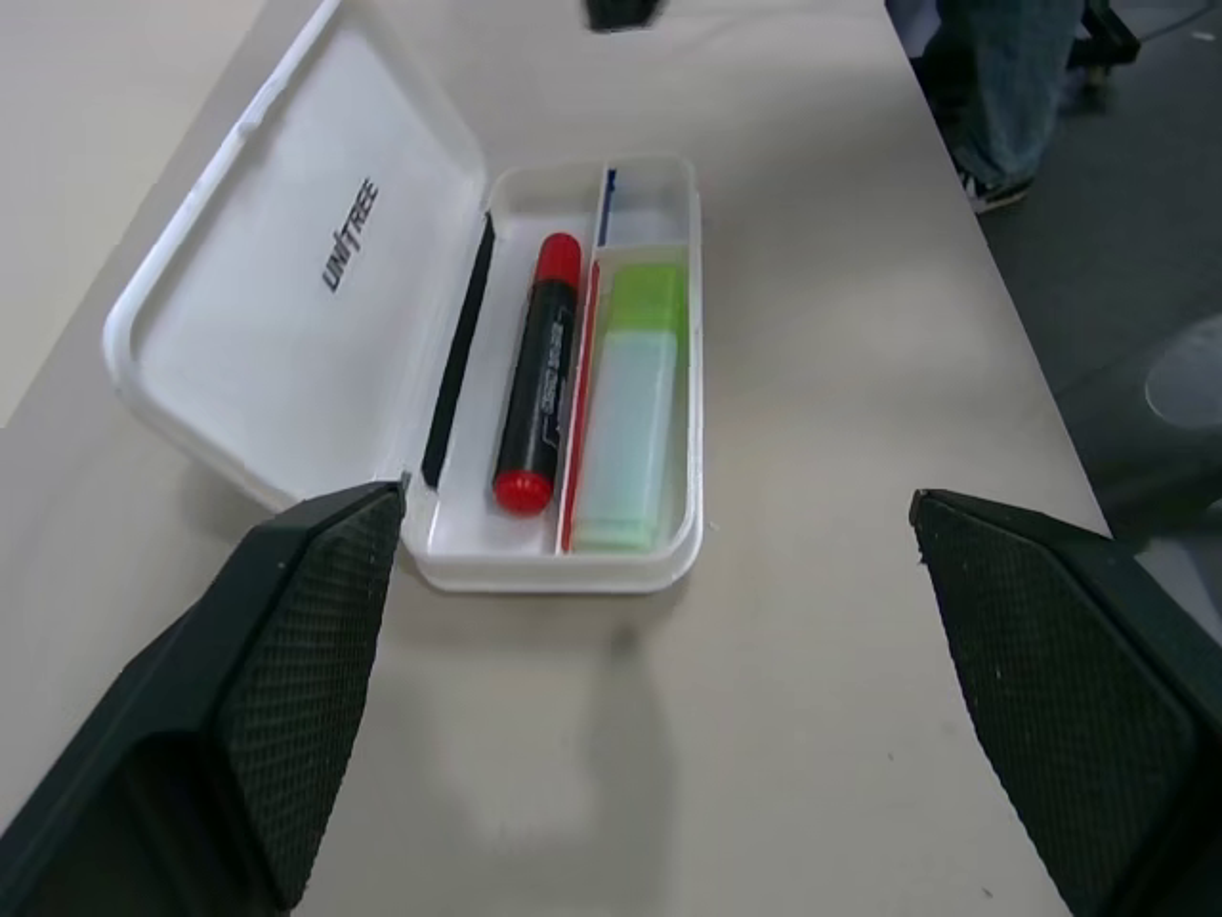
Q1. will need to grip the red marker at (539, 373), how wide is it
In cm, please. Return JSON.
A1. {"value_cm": 1.6}

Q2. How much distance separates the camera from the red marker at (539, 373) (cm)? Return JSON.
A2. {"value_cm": 23.2}

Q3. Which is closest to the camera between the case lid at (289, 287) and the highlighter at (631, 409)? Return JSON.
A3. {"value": "case lid"}

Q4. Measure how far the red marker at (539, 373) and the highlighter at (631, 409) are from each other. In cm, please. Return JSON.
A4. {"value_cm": 3.3}

